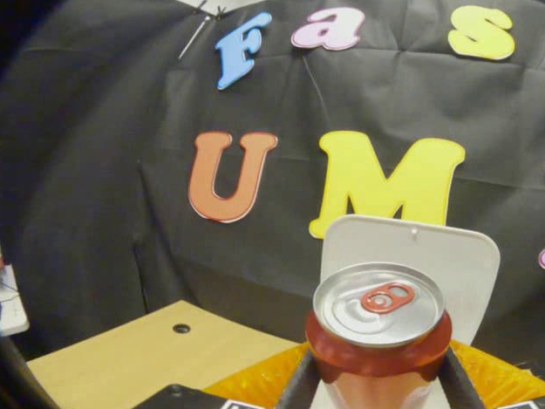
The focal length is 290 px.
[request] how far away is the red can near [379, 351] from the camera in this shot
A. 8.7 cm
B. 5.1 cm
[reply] A. 8.7 cm
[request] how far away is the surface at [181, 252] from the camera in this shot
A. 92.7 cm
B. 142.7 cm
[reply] A. 92.7 cm
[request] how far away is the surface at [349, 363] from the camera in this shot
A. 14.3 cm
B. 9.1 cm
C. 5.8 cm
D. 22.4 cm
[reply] B. 9.1 cm
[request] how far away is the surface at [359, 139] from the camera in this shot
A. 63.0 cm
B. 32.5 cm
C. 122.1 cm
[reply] A. 63.0 cm
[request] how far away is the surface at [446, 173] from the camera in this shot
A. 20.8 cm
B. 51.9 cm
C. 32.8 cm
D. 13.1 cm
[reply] B. 51.9 cm
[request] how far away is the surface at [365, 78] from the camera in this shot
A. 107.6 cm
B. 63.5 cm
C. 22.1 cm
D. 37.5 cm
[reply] B. 63.5 cm
